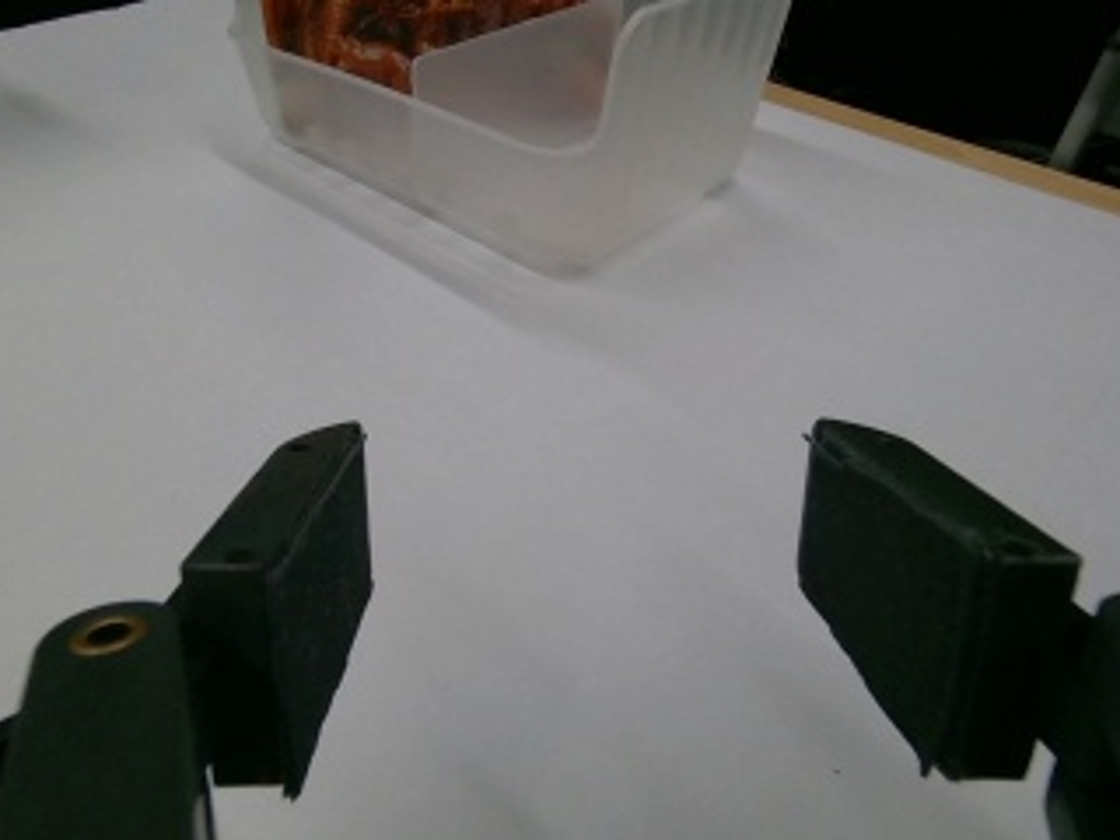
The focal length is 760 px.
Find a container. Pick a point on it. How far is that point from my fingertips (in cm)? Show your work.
Where the fingertips would meet: at (580, 464), depth ≈ 11.2 cm
Container: at (617, 89), depth ≈ 23.8 cm
Forward = object depth − fingertip depth = 23.8 − 11.2 = 12.6 cm
Right of the fingertips ≈ 2.2 cm
Down from the fingertips ≈ -11.0 cm
Total distance = √(forward² + right² + down²) = √(12.6² + 2.2² + (-11.0)²) = 16.9 cm
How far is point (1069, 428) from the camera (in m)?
0.23
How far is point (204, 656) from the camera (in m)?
0.07
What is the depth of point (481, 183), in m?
0.29
